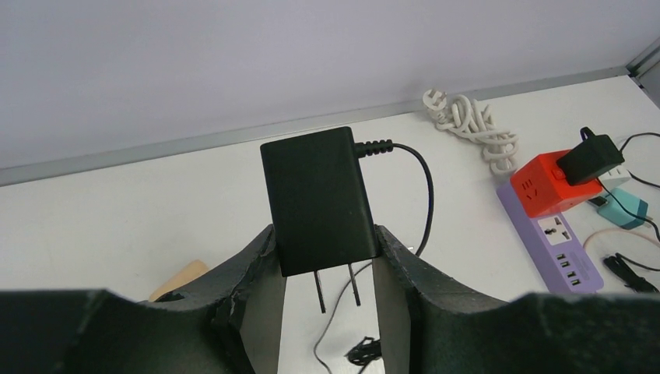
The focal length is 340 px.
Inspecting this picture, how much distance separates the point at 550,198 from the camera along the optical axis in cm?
39.5

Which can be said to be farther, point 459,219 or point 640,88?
point 640,88

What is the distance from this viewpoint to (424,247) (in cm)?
43.8

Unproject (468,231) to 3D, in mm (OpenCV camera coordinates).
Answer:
(190, 52, 459)

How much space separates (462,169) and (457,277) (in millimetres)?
182

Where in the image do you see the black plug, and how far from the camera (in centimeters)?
[315, 199], 12.4 centimeters

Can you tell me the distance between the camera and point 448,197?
0.491 m

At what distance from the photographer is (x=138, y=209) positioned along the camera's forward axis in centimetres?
44.8

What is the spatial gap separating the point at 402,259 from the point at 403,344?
0.093 ft

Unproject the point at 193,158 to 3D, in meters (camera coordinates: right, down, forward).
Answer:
(-0.214, -0.055, 0.488)

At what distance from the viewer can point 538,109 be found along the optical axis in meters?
0.590

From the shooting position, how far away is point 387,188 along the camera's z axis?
19.59 inches

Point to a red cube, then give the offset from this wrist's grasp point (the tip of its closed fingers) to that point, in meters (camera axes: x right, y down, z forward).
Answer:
[548,183], offset (0.264, -0.033, 0.247)

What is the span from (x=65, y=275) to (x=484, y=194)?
58.0 cm

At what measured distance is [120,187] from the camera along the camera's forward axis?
456mm

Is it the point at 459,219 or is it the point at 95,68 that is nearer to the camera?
the point at 95,68

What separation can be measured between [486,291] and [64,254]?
54.3 cm

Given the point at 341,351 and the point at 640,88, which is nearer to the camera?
the point at 341,351

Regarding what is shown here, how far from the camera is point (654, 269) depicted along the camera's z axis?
0.428 metres
